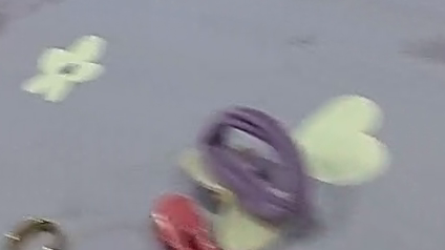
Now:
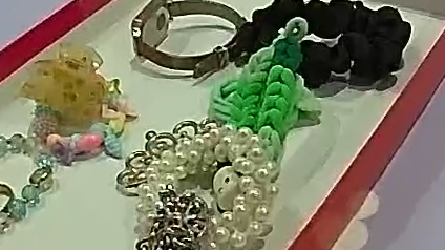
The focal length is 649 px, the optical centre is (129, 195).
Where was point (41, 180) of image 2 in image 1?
out of view
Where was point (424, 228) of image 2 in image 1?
out of view
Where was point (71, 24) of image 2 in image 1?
out of view
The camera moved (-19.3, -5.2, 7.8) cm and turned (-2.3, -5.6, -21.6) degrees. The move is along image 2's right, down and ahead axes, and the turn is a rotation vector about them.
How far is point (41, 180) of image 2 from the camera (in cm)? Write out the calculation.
Same point in image 1: out of view, so can't triangulate
Depth ≈ 29.5 cm
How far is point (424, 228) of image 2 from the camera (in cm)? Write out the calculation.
Same point in image 1: out of view, so can't triangulate
Depth ≈ 22.9 cm
